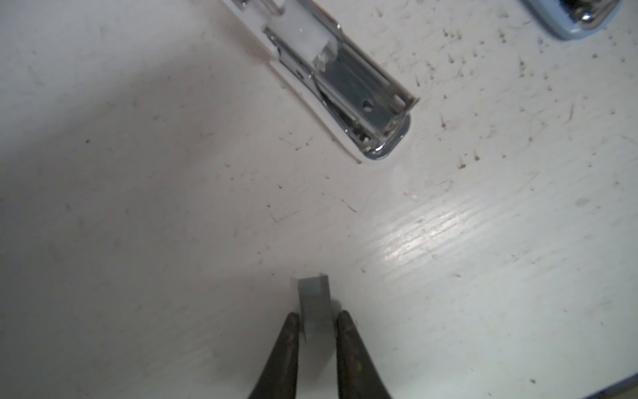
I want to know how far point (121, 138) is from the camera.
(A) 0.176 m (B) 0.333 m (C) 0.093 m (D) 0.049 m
(C)
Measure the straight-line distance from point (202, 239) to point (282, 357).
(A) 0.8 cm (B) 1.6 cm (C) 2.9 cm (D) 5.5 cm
(D)
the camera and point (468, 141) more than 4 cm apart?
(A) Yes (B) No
(A)
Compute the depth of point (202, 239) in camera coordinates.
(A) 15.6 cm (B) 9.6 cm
(B)
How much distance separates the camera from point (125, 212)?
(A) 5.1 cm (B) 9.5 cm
(B)
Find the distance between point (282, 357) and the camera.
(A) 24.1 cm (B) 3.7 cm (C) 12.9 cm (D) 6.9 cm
(D)
